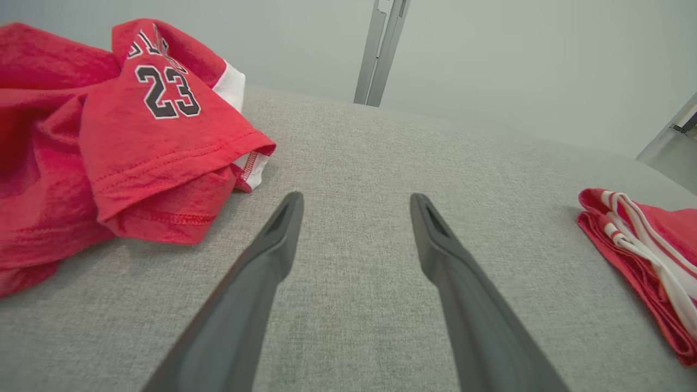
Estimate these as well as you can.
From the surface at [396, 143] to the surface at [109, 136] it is twenty-six centimetres.
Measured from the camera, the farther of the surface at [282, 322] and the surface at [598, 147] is the surface at [598, 147].
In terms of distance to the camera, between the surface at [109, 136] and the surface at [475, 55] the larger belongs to the surface at [475, 55].
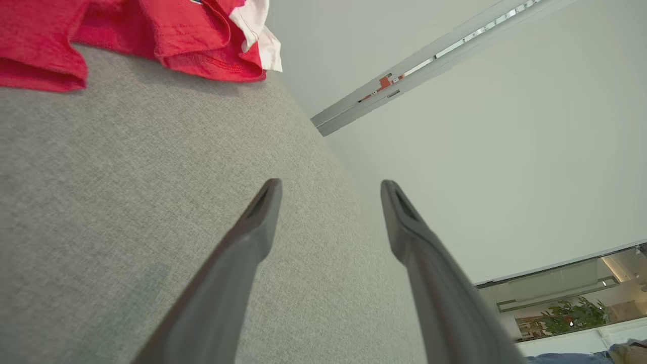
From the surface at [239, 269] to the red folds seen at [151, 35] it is nineteen centimetres.
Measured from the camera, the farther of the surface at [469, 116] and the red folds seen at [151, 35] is the surface at [469, 116].
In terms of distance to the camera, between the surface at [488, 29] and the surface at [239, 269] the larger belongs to the surface at [488, 29].
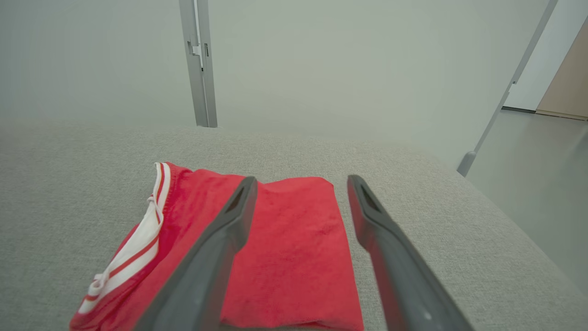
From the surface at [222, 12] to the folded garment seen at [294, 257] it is sixty-eight centimetres.
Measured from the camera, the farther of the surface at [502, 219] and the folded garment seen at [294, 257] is the surface at [502, 219].
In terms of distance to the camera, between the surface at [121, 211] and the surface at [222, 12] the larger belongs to the surface at [222, 12].
